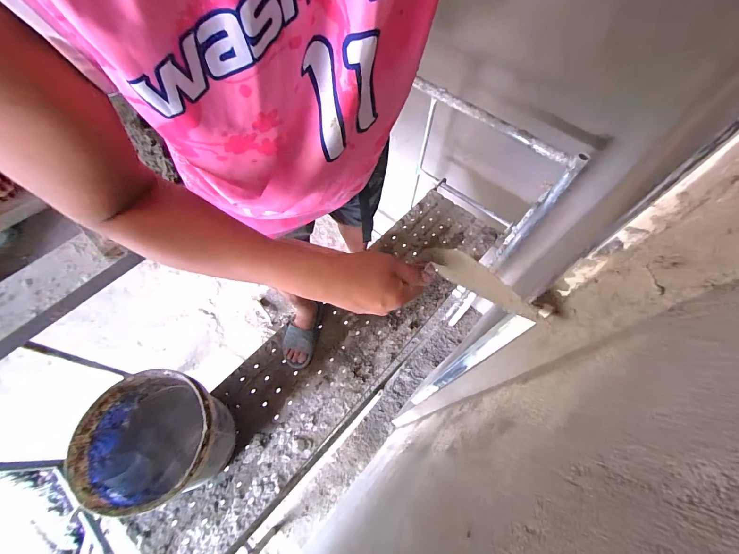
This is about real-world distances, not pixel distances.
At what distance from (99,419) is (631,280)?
1105 millimetres

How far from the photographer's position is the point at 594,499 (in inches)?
8.53

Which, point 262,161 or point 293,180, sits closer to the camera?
point 262,161

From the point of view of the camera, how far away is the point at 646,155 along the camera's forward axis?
1.047m

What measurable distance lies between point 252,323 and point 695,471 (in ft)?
8.297

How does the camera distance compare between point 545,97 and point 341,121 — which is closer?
point 341,121

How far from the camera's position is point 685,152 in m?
0.950

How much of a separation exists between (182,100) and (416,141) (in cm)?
143.9

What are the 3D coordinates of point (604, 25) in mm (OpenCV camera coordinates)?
(718, -768, 971)

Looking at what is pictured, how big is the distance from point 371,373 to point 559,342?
778 millimetres

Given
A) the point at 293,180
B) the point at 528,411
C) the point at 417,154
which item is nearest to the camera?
the point at 293,180

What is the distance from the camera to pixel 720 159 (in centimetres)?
20.9

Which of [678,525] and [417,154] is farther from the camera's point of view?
[417,154]

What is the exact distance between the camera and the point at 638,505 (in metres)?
0.186

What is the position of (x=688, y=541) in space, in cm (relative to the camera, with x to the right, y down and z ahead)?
(15.0, 12.4, 14.9)

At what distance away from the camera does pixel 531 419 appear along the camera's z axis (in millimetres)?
396

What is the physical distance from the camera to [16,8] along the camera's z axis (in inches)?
5.95

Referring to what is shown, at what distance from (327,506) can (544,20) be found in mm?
2478

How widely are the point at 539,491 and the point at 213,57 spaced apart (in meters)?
0.409

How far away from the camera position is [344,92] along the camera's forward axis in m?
0.274

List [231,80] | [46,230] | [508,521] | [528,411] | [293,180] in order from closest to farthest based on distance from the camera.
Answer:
[231,80] < [508,521] < [293,180] < [528,411] < [46,230]

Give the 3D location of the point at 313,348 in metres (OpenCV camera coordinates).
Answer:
(-0.199, 0.257, 1.132)

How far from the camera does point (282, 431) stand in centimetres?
102.6
